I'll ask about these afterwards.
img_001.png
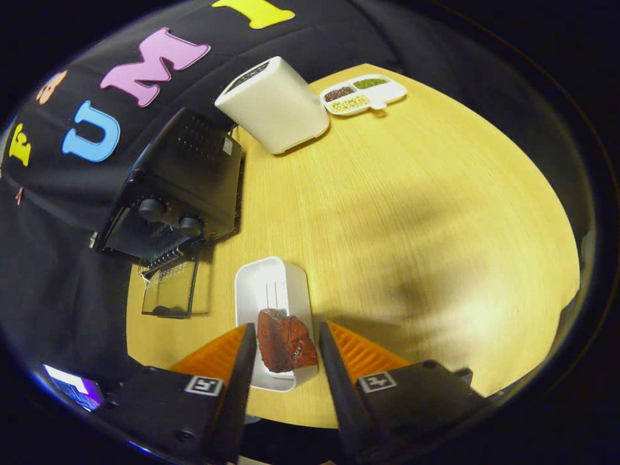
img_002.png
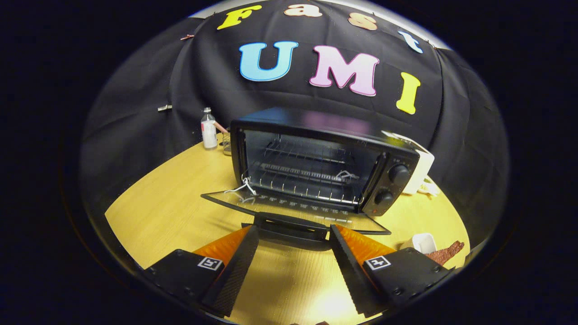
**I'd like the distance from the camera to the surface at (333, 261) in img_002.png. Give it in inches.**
7.4

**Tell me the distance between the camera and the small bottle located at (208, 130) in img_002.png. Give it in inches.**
18.1

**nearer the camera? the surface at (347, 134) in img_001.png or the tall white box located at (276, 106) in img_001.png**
tall white box located at (276, 106) in img_001.png

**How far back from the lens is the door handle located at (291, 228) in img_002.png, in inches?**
5.7

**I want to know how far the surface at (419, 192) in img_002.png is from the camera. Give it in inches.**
14.2

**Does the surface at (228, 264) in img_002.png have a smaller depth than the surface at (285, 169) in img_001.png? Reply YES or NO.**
YES

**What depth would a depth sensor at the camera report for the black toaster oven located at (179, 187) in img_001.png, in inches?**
9.1

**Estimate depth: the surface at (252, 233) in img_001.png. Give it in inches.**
12.4

